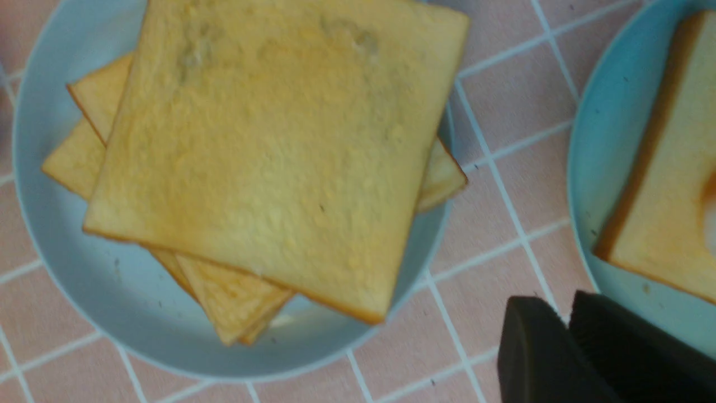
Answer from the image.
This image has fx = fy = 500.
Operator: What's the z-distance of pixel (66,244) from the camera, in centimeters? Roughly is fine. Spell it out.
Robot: twenty-three centimetres
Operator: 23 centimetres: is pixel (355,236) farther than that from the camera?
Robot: no
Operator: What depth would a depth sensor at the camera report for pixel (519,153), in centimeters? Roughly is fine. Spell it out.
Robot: twenty-four centimetres
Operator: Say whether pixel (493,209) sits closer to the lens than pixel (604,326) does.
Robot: no
